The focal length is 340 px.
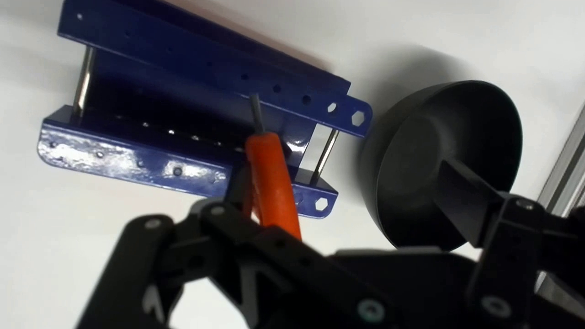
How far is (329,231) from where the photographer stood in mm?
391

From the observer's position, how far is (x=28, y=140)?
0.259 m

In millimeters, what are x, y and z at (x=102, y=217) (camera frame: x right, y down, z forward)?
(-168, 45, 293)

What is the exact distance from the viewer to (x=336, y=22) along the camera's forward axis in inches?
12.12

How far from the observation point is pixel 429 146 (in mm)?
389

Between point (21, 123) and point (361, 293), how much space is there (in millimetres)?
295

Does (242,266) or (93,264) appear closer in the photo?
(242,266)

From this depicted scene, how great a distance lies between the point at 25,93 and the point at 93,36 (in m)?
0.100

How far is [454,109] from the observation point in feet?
1.195

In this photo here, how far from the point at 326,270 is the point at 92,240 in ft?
0.950

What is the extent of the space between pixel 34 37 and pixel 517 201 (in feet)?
1.019

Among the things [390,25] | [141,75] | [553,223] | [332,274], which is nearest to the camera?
[332,274]

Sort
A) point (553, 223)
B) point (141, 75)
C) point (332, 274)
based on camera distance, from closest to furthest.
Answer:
point (332, 274)
point (553, 223)
point (141, 75)

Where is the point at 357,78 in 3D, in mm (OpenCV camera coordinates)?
(63, -87, 336)

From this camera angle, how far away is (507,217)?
0.101 m

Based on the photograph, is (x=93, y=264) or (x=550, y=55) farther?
(x=550, y=55)

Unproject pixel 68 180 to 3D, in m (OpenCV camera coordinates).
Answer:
(-0.186, 0.012, 0.275)

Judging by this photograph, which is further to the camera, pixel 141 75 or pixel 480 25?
pixel 480 25

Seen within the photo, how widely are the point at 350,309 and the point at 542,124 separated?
47.3 centimetres

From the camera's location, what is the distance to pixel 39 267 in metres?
0.288

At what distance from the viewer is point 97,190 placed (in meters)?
0.285

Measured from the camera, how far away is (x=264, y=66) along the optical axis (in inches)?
9.14

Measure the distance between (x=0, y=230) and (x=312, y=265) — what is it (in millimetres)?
308
